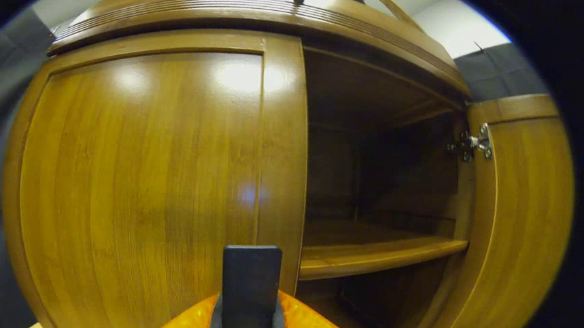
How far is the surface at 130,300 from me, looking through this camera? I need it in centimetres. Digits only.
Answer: 10.0
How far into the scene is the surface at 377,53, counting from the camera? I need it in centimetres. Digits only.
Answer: 20.4
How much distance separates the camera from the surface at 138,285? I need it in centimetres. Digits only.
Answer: 10.7
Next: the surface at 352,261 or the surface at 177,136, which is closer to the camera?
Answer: surface at 177,136
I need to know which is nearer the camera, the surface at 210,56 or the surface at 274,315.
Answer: surface at 274,315
